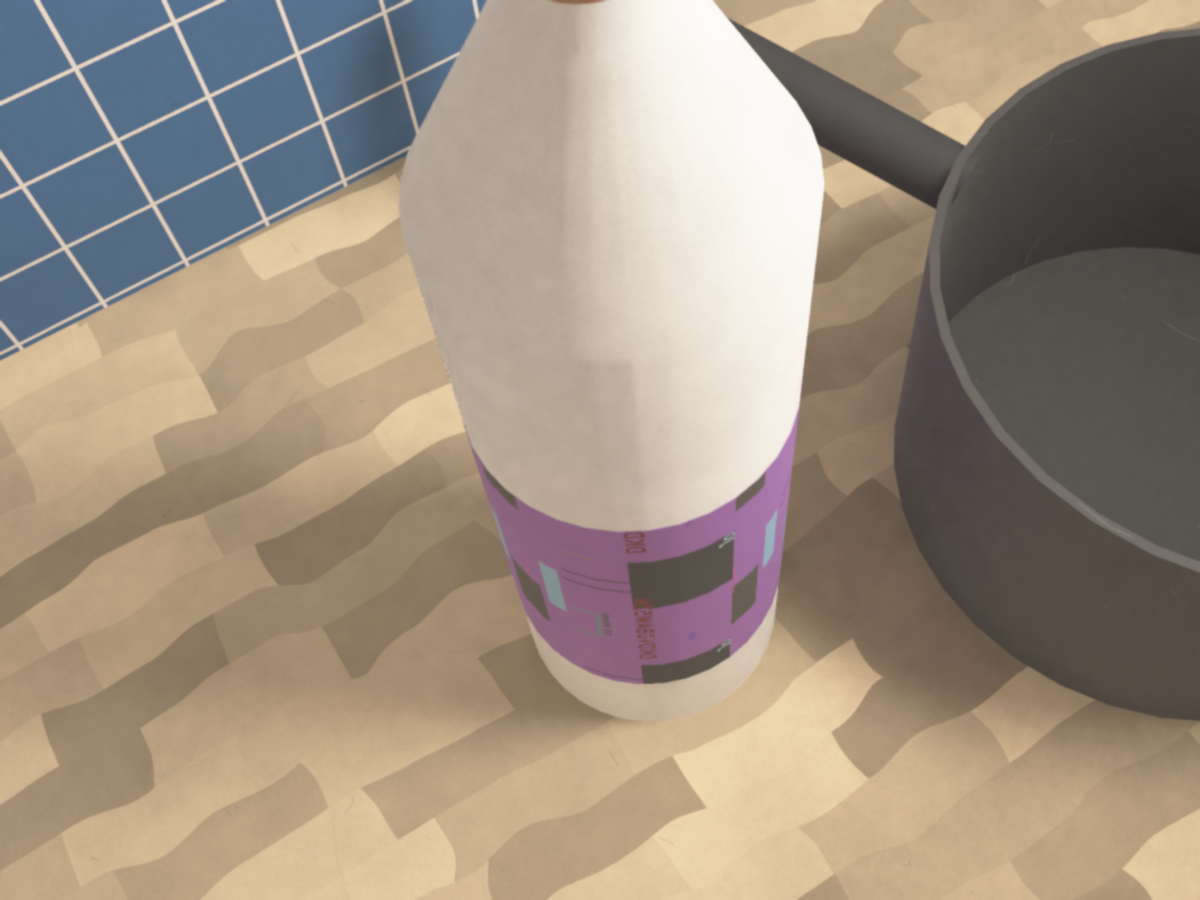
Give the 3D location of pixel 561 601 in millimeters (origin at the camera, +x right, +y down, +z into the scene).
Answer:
(-11, 43, 386)

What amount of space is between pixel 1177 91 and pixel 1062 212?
0.063m

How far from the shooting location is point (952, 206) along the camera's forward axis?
0.434 metres

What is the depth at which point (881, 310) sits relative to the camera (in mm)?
537

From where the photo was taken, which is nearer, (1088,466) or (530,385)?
(530,385)

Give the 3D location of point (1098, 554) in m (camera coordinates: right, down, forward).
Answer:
(0.138, 0.029, 0.377)

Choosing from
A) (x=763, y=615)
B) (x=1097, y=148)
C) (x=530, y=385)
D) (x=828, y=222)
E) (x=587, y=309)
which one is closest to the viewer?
(x=587, y=309)

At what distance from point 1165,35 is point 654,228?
0.916 ft

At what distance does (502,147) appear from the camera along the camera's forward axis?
244mm

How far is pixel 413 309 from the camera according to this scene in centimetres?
55.4

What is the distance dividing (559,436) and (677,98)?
0.083 metres

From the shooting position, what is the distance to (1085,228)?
526 millimetres

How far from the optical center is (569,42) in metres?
0.227

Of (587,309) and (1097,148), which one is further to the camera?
(1097,148)

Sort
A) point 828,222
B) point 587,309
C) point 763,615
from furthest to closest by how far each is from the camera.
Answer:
point 828,222, point 763,615, point 587,309

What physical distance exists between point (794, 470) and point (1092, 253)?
152 millimetres

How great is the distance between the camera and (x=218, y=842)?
45.7cm

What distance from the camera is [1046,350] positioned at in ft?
1.703

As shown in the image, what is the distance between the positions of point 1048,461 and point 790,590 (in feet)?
0.350

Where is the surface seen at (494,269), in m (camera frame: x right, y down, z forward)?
(-0.020, -0.034, 0.257)

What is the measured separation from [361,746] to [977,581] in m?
0.216

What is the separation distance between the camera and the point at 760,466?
1.080 ft
